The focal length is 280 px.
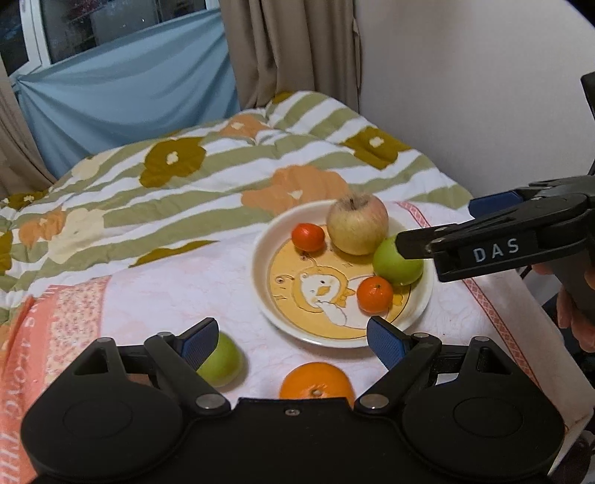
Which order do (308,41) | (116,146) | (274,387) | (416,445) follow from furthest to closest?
(116,146) → (308,41) → (274,387) → (416,445)

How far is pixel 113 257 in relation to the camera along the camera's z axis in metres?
0.640

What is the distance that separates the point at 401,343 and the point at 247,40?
1.253m

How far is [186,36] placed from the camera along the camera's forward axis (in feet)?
3.050

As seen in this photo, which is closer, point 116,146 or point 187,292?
point 187,292

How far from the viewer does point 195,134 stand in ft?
3.361

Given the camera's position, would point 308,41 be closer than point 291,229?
No

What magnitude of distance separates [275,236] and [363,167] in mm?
539

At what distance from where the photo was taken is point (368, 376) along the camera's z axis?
23.4 centimetres

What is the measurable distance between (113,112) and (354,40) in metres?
1.244

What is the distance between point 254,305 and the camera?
29.4 centimetres

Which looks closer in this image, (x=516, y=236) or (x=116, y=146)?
(x=516, y=236)

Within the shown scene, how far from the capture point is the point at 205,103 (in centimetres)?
122.1

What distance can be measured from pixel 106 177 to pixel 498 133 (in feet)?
4.526

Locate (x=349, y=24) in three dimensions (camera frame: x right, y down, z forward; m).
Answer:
(0.269, -1.101, 0.935)

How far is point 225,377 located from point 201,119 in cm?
140.6

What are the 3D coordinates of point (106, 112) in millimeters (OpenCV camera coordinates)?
(-943, -740, 1025)

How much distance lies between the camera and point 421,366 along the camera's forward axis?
7.7 cm

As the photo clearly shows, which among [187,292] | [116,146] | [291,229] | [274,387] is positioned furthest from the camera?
[116,146]

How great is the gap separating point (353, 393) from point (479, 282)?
0.725 feet

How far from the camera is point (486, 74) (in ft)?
1.791

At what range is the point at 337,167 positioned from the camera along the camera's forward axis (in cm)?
74.9

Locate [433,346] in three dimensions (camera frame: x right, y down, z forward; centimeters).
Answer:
(5.2, 3.2, 9.0)
